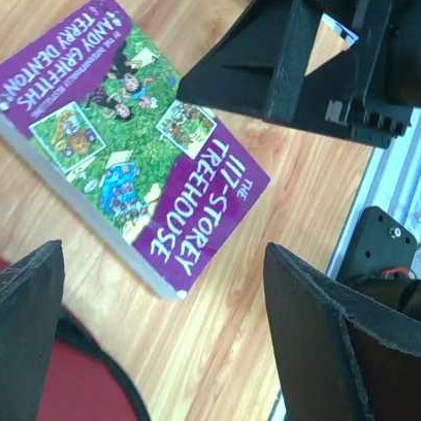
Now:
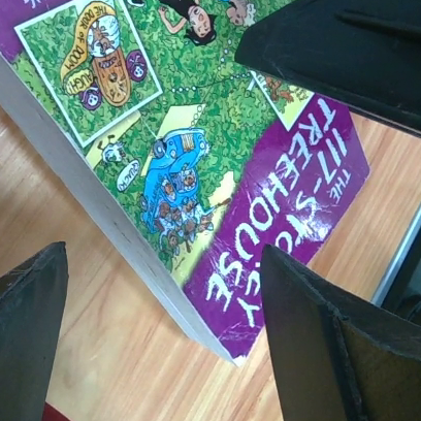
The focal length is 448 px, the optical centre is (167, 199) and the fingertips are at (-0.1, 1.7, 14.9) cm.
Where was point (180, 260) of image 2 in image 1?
[128, 230]
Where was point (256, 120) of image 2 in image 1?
[168, 155]
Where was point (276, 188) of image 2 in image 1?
[192, 192]
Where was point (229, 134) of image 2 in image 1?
[151, 163]
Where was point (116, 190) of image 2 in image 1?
[84, 192]
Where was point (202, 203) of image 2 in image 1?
[140, 200]
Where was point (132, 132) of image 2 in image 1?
[91, 166]
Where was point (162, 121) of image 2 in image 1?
[108, 159]
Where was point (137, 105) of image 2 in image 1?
[93, 153]
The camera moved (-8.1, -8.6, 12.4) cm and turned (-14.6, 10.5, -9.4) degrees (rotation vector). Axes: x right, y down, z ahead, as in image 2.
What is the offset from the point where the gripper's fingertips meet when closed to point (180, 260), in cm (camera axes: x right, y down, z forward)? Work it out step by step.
Match in image 1: (128, 230)
Lens distortion: small
Corrected for the turn = (128, 230) rotated by (14.6, -10.5, 9.4) degrees = (46, 100)
Shift in y = 100 - 260 = -160 px
Pixels from centre = 100 - 199 = -99 px
Depth = (focal length × move down - pixels from centre × move ahead) / shift = (448 × (-8.6) - (-99) × 12.4) / (-160) = (-3852.8 - (-1227.6)) / (-160) = -2625.2 / (-160) = 16.4 cm
Right of the camera = (x - centre x) × depth / focal length = (180 - 167) × 16.4 / 448 = 0.5 cm
Down from the camera = (y - centre y) × depth / focal length = (260 - 199) × 16.4 / 448 = 2.2 cm
From the fingertips = (right, down, depth) - fingertips = (0.5, 2.2, 16.4) - (-0.1, 1.7, 14.9) = (0.6, 0.5, 1.5) cm
Would closing now pinch that exact spot? maybe
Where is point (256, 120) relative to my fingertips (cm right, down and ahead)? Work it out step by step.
Match in image 1: (168, 155)
Lens distortion: small
Corrected for the turn = (168, 155) rotated by (14.6, -10.5, 9.4) degrees = (100, 26)
Shift in x = 100 - 256 = -156 px
Pixels from centre = 100 - 167 = -67 px
Depth = (focal length × move right - pixels from centre × move ahead) / shift = (448 × (-8.1) - (-67) × 12.4) / (-156) = (-3628.8 - (-830.8)) / (-156) = -2798 / (-156) = 17.9 cm
Right of the camera = (x - centre x) × depth / focal length = (256 - 167) × 17.9 / 448 = 3.6 cm
Down from the camera = (y - centre y) × depth / focal length = (120 - 199) × 17.9 / 448 = -3.2 cm
From the fingertips = (right, down, depth) - fingertips = (3.6, -3.2, 17.9) - (-0.1, 1.7, 14.9) = (3.7, -4.9, 3.0) cm
Would closing now pinch that exact spot? no
